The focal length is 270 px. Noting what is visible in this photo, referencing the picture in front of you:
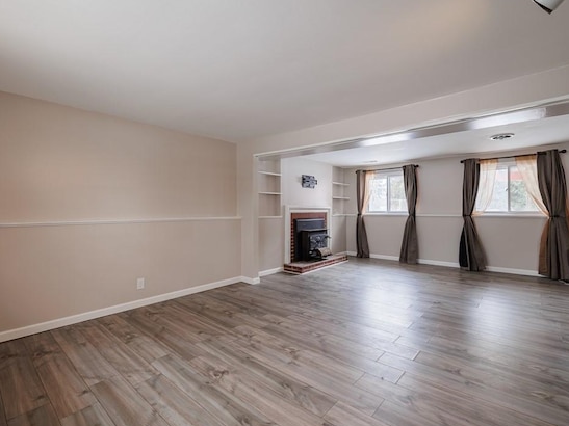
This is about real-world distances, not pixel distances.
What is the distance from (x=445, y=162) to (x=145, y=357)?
6615 millimetres

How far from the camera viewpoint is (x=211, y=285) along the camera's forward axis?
4399mm

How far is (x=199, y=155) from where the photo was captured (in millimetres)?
4315

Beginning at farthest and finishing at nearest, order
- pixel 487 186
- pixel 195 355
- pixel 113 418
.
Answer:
1. pixel 487 186
2. pixel 195 355
3. pixel 113 418

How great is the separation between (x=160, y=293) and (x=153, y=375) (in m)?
1.86

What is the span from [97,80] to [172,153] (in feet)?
5.09

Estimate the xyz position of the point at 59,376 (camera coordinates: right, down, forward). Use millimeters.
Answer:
(-1706, 1243, 2065)

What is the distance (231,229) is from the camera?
15.5 ft

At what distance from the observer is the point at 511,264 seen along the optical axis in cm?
545

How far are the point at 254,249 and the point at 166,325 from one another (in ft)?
6.43

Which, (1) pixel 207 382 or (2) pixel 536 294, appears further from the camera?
(2) pixel 536 294

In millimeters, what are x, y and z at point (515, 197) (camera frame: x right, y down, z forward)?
(4604, -302, 5491)

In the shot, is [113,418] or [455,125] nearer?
[113,418]

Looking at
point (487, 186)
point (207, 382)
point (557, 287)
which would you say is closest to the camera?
point (207, 382)

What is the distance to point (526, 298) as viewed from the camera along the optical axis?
3874 millimetres

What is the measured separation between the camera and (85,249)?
3137 millimetres

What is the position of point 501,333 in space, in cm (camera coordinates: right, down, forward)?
(222, 123, 281)

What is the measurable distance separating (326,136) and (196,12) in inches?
93.9

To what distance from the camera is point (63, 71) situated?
2.28 meters

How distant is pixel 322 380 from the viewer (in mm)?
2016

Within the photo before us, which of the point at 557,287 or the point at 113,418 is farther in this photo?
the point at 557,287

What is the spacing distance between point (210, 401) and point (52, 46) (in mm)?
2695

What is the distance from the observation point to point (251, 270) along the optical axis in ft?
15.4
